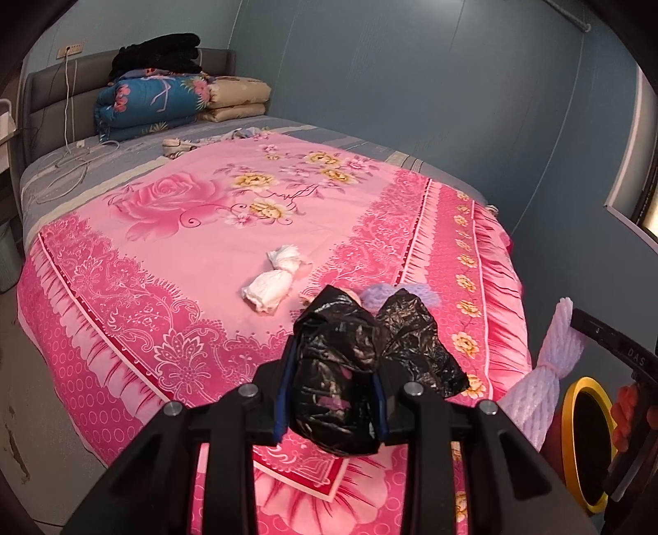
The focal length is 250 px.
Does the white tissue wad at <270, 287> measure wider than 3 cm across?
Yes.
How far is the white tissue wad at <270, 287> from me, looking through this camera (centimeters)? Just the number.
32.8
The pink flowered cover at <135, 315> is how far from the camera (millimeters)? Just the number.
254
